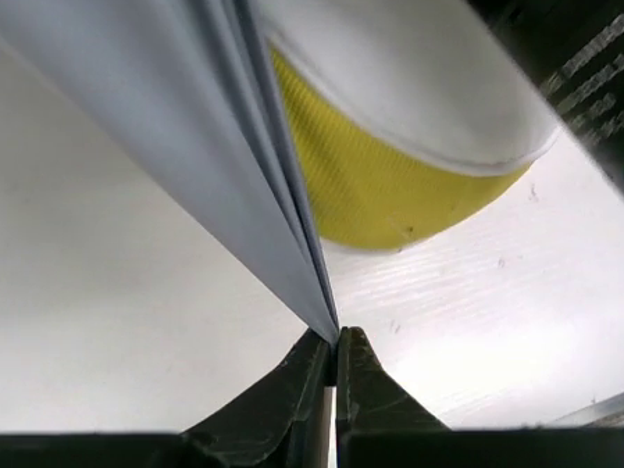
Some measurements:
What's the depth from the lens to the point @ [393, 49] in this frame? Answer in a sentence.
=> From the lens, the point @ [393, 49] is about 5.3 inches away.
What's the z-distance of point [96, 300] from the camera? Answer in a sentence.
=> Looking through the camera, point [96, 300] is about 11.9 inches away.
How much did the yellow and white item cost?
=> I can't tell its price from the photo.
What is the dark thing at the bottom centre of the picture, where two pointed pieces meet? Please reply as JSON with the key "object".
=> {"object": "gripper jaws"}
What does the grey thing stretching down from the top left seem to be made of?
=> Thin, smooth fabric
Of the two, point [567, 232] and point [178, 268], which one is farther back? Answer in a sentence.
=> Between point [567, 232] and point [178, 268], the object deeper in the scene is point [567, 232].
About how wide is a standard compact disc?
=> About 12 centimetres
